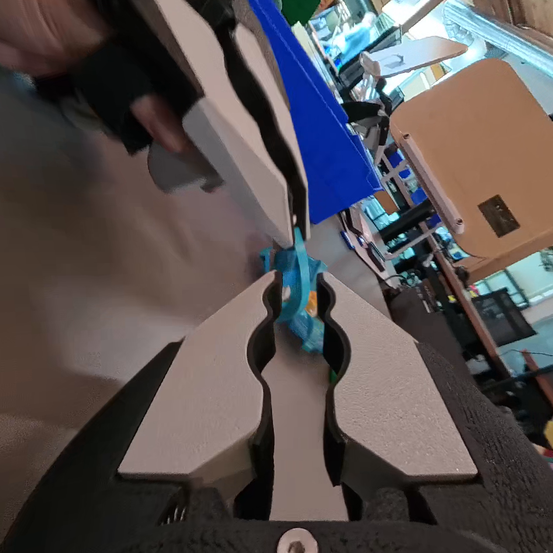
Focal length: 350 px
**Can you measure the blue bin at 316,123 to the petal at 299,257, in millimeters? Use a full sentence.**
The 3D distance between the blue bin at 316,123 and the petal at 299,257 comes to 292 millimetres.

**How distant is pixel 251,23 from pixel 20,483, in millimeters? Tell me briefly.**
Going straight from pixel 20,483 to pixel 251,23 covers 212 millimetres.

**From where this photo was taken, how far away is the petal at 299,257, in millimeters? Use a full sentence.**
From where the picture was taken, the petal at 299,257 is about 158 millimetres away.

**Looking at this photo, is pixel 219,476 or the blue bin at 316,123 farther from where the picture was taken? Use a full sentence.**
For pixel 219,476 versus the blue bin at 316,123, the deeper object is the blue bin at 316,123.

